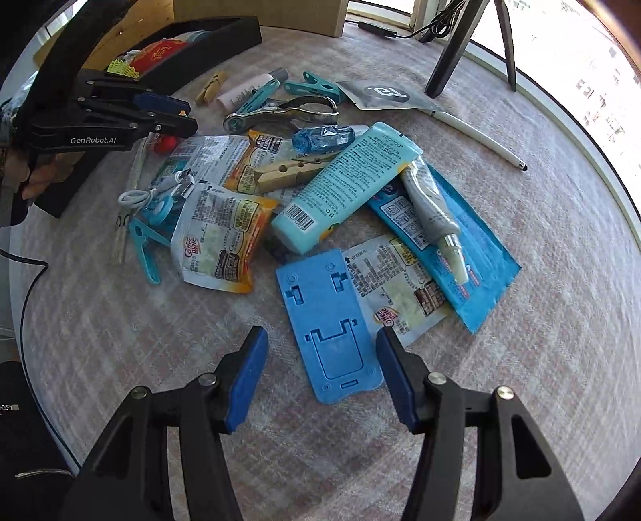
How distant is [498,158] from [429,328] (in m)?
0.164

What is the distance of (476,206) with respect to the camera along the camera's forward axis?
145 mm

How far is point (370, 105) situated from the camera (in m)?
0.144

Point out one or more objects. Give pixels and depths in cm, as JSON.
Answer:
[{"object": "flat blue phone stand", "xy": [329, 316], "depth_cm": 12.3}, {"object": "doll", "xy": [166, 143], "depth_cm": 16.1}]

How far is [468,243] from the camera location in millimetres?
130

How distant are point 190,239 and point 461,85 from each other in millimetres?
310

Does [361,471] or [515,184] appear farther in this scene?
[515,184]

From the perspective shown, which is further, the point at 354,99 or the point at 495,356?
the point at 354,99

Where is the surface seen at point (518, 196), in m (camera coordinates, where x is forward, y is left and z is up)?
(0.148, -0.162, 0.058)

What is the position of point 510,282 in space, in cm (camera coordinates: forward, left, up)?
(12.5, -12.3, -1.0)

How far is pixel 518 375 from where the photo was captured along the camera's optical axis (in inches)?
4.44

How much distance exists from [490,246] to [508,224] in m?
0.035

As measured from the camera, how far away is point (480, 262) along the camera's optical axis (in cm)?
12.6

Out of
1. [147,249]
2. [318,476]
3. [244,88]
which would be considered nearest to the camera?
[318,476]

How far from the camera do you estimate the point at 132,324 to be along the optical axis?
0.129 metres

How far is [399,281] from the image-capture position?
0.128 metres

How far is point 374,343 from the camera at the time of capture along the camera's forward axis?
0.120m

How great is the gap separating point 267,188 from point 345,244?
56 millimetres
